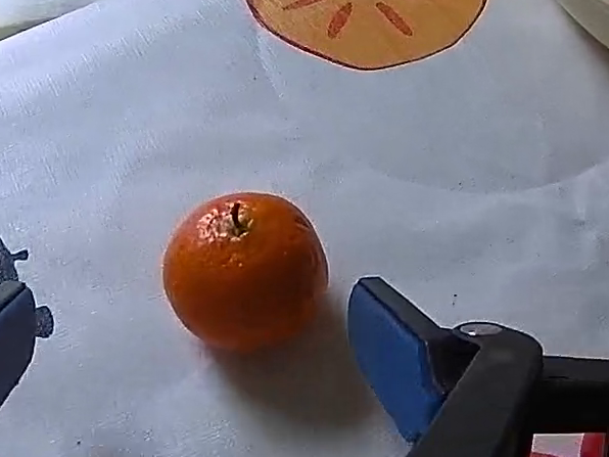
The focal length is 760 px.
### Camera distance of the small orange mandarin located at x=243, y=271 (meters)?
Approx. 0.160 m.

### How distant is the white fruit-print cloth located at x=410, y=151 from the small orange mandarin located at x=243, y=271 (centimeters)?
Approx. 7.4 cm.

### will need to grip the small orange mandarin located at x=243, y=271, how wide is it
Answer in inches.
Approx. 1.4 in.

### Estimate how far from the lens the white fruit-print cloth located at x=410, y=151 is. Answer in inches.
Approx. 8.2 in.

